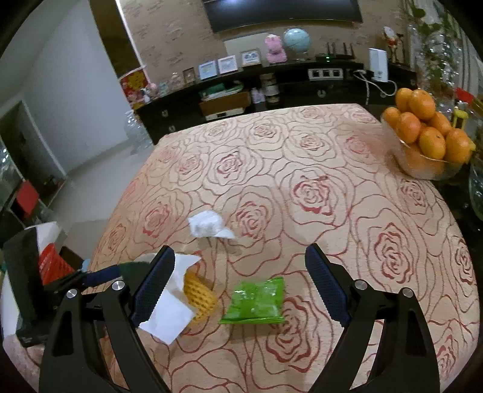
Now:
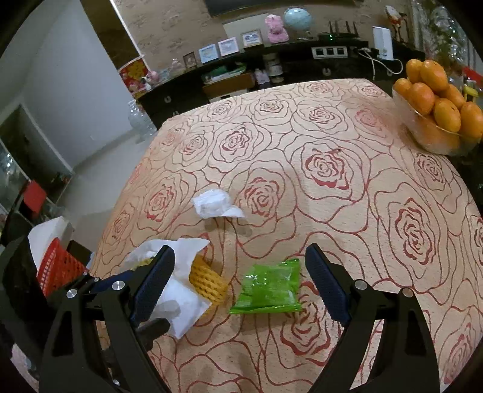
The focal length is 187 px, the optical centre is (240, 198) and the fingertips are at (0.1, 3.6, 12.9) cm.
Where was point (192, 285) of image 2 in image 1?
[185, 297]
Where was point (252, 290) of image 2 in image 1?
[241, 304]
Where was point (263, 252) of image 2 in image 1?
[251, 270]
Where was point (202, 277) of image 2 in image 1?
[194, 290]
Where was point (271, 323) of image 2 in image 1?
[257, 334]
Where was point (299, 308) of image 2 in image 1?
[283, 320]
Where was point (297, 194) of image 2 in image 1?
[284, 219]
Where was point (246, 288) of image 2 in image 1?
[235, 302]
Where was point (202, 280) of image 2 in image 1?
[194, 293]
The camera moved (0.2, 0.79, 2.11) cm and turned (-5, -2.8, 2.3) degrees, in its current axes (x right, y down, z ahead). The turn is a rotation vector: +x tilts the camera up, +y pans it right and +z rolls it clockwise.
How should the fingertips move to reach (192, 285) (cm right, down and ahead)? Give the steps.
In image 1: (185, 297)
Lens distortion: too large to triangulate
Estimated depth ≈ 15.5 cm
Right of the camera ≈ -4.4 cm
Down from the camera ≈ 8.0 cm
From the fingertips = (right, down, depth) − fingertips = (-4.4, 8.0, 15.5) − (0.1, 3.6, 12.9) = (-4.5, 4.4, 2.6) cm
Between the fingers? no
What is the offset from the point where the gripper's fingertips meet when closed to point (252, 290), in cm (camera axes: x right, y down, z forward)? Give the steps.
In image 1: (241, 304)
Lens distortion: too large to triangulate
Estimated depth ≈ 14.2 cm
Right of the camera ≈ 1.1 cm
Down from the camera ≈ 7.7 cm
From the fingertips = (right, down, depth) − fingertips = (1.1, 7.7, 14.2) − (0.1, 3.6, 12.9) = (1.0, 4.1, 1.3) cm
Between the fingers? no
